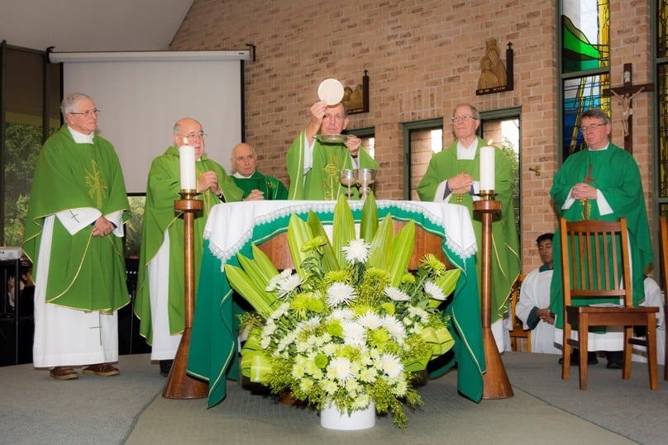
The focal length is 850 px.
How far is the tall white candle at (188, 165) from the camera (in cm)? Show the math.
Opposite edges: (186, 145), (188, 192)
Real size ~ 23.7 cm
Size in the image = sqrt((188 - 186)**2 + (192 - 145)**2) = 47 px
Depth = focal length * real size / size in the image = 850 * 23.7 / 47 = 428.6 cm
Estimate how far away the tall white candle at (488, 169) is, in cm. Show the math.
Opposite edges: (486, 145), (487, 192)
Real size ~ 24.1 cm
Size in the image = sqrt((487 - 486)**2 + (192 - 145)**2) = 47 px
Depth = focal length * real size / size in the image = 850 * 24.1 / 47 = 435.9 cm
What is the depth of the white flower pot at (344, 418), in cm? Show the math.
Opposite edges: (319, 418), (375, 416)
Real size ~ 23.7 cm
Size in the image = sqrt((375 - 319)**2 + (418 - 416)**2) = 56 px
Depth = focal length * real size / size in the image = 850 * 23.7 / 56 = 359.7 cm
